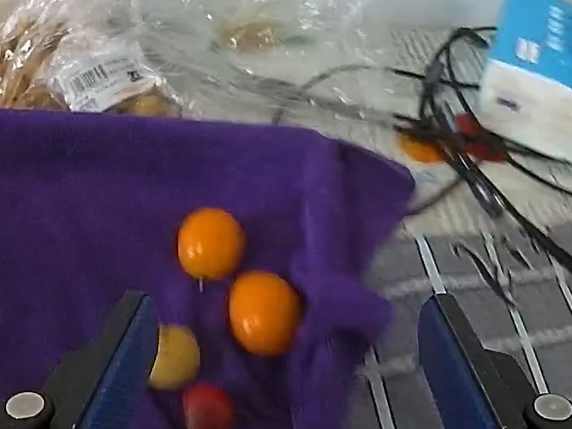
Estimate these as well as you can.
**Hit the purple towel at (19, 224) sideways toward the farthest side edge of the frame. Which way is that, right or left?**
right

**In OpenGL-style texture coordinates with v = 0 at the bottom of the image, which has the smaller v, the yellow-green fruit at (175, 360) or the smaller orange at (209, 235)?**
the yellow-green fruit

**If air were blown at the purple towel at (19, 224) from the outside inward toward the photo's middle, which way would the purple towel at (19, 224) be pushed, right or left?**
right

